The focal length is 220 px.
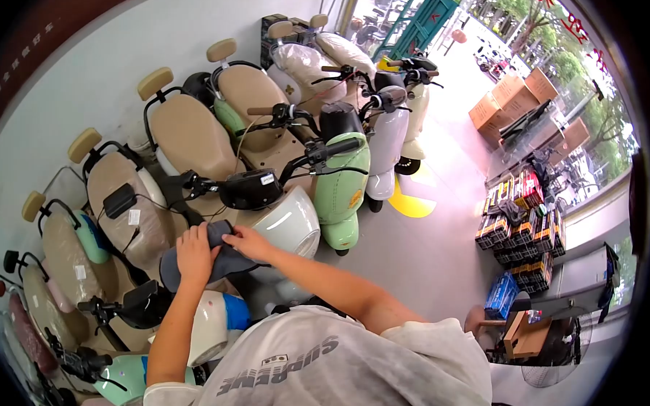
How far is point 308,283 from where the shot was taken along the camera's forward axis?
442 mm

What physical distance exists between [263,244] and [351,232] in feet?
2.987

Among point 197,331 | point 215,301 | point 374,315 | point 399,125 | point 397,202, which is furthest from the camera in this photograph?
point 397,202

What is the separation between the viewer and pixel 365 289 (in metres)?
0.385

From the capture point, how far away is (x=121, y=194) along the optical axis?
0.694m

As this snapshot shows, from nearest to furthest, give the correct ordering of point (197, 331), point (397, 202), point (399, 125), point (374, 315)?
point (374, 315)
point (197, 331)
point (399, 125)
point (397, 202)

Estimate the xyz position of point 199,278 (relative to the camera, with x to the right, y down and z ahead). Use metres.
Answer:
(-0.271, 0.167, 0.413)

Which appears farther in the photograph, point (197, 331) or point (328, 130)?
point (328, 130)

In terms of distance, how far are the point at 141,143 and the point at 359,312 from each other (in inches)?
77.99

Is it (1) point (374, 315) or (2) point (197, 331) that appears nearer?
(1) point (374, 315)

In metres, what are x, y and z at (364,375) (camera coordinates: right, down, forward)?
(0.047, 0.185, 0.186)

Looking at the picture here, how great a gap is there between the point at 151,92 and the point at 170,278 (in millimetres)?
984

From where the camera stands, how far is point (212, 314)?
61.4cm

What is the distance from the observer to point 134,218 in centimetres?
71.4

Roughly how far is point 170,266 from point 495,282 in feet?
9.398

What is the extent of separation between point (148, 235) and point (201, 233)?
1.809ft

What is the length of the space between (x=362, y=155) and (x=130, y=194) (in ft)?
3.650

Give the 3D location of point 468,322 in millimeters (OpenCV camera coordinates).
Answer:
(1439, 1160, 1629)

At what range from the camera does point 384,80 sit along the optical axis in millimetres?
972

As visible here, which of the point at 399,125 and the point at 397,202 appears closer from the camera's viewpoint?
the point at 399,125

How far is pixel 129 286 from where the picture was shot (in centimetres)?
88.2

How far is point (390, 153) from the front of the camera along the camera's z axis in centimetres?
136.6

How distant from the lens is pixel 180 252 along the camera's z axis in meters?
0.437
